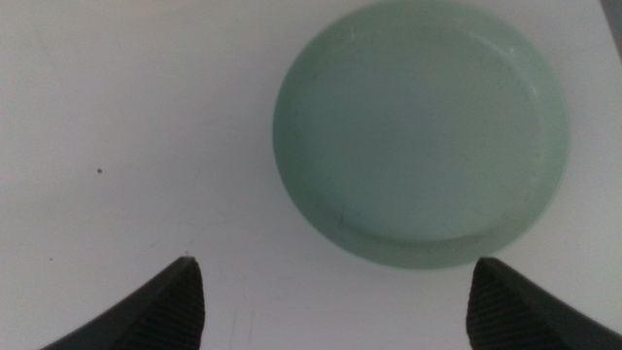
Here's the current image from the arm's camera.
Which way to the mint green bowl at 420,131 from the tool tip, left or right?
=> right
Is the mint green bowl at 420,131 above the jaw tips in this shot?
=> yes
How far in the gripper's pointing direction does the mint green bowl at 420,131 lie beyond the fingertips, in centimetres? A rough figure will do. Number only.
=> 19
